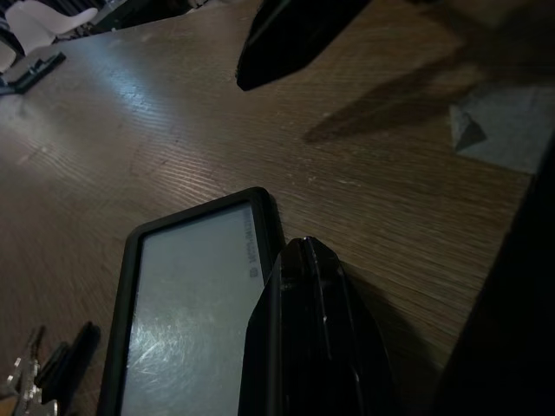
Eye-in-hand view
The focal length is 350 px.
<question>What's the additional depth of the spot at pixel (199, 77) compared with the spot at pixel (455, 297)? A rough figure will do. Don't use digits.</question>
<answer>Eighteen centimetres.</answer>
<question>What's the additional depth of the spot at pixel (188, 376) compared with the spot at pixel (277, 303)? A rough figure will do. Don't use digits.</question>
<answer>Four centimetres.</answer>
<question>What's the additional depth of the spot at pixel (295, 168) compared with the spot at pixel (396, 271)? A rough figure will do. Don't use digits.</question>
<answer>Five centimetres.</answer>
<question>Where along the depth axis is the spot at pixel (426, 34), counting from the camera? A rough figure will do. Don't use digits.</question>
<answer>Seventeen centimetres.</answer>
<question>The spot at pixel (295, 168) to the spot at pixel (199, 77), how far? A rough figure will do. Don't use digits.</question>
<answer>Sixteen centimetres.</answer>
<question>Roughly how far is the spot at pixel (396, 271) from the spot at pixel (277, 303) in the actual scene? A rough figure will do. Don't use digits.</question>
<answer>Five centimetres.</answer>
